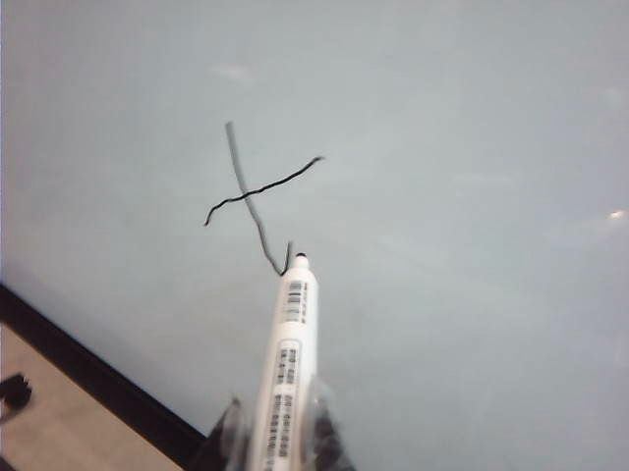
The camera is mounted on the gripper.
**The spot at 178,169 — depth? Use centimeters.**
Its depth is about 37.8 cm.

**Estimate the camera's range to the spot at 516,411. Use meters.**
Depth: 0.267 m.

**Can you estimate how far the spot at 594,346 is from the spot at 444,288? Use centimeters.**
Just about 8.2 cm.

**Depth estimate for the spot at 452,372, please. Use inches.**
11.1 in, roughly.

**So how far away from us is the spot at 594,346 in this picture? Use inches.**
Around 9.4 in.

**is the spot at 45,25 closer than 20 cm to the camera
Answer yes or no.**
No.

